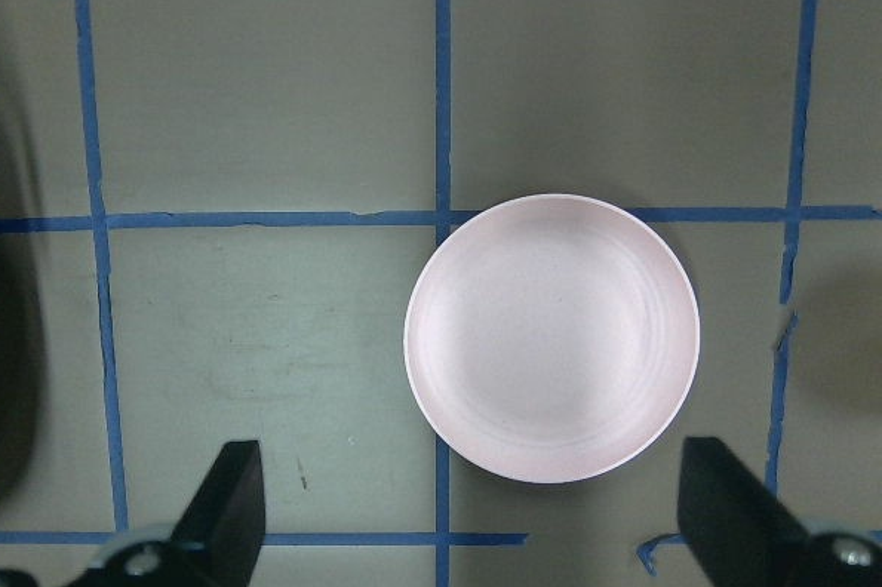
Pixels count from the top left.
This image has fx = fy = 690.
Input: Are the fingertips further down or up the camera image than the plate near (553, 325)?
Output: down
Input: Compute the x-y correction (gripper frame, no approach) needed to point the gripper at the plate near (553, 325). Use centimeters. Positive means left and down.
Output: [-7, 5]
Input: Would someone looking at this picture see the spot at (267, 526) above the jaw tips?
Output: no
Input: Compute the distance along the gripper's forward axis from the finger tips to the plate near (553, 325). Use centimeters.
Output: 32
